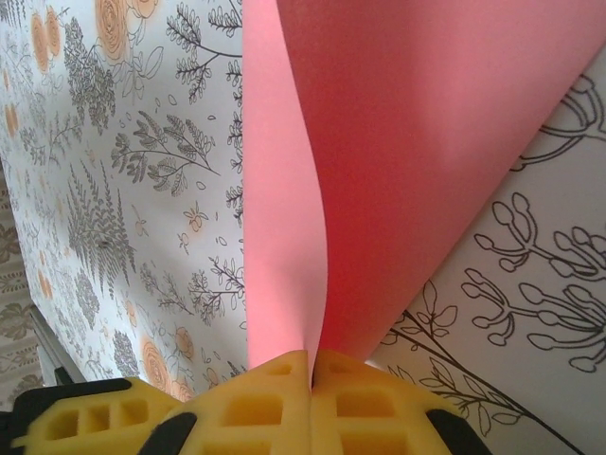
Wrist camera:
Which lies at a shorter distance from the camera: the spot at <297, 164> or the spot at <188, 236>? Answer: the spot at <297, 164>
Which lies at a shorter distance from the camera: the spot at <504, 312> or the spot at <129, 245>? Answer: the spot at <504, 312>
Which lies at a shorter distance from the camera: the spot at <227, 339> or the spot at <578, 263>? Answer: the spot at <578, 263>
Where along the depth axis is the spot at <479, 292>, counting from the camera? Answer: approx. 7.4 centimetres
